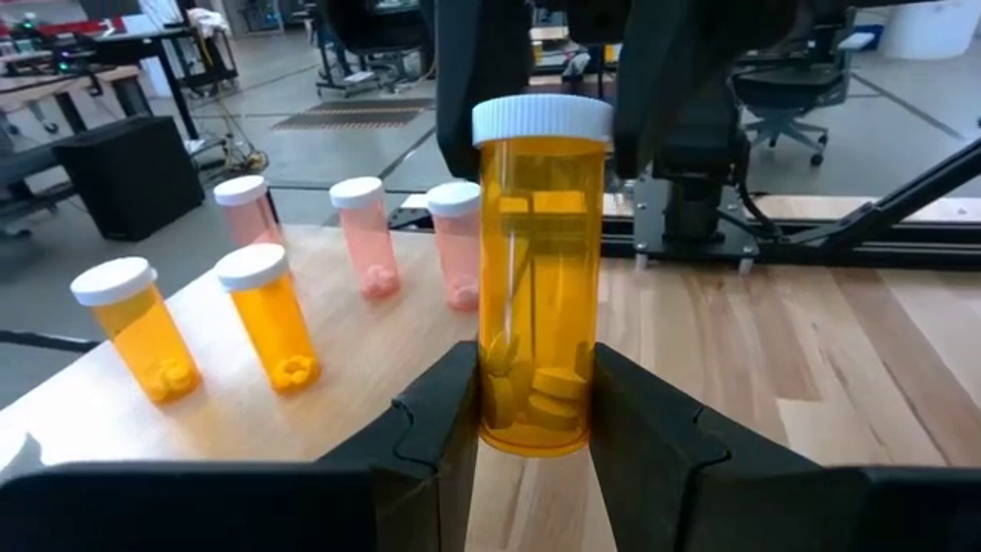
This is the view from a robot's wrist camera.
**What's the camera depth reading for the orange medicine bottle?**
89 millimetres

**Okay, and how long is the orange medicine bottle?**
64 millimetres

**Ignore everything else; how wide is the orange medicine bottle?**
22 millimetres

